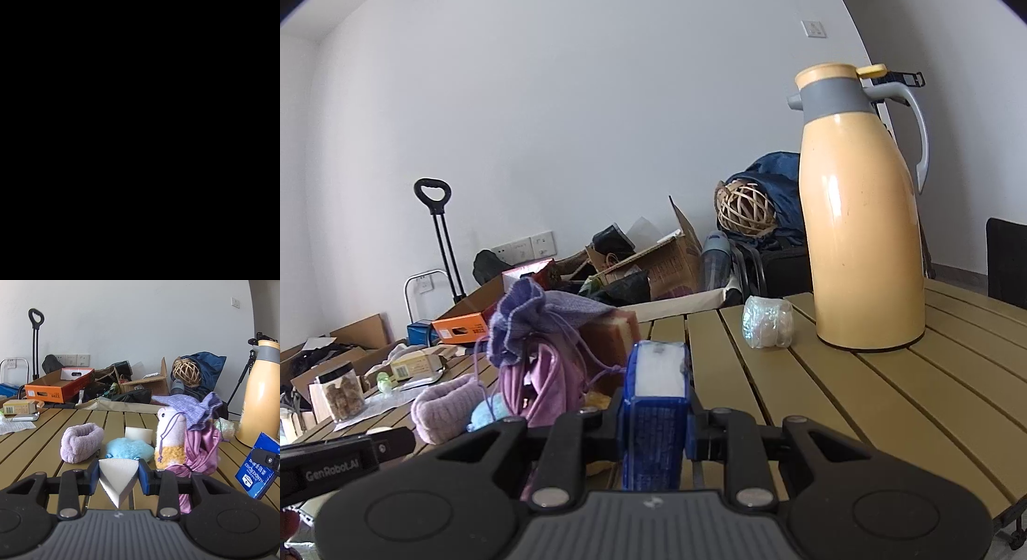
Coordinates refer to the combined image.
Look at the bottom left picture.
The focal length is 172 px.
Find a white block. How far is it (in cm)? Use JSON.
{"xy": [139, 434], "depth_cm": 35.5}
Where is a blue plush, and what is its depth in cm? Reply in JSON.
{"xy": [130, 450], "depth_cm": 28.2}
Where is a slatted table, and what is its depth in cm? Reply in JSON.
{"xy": [6, 458], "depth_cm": 28.4}
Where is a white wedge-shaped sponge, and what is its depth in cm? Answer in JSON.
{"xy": [118, 477], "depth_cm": 12.4}
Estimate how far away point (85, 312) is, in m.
1.02
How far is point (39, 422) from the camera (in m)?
0.49
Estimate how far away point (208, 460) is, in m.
0.20
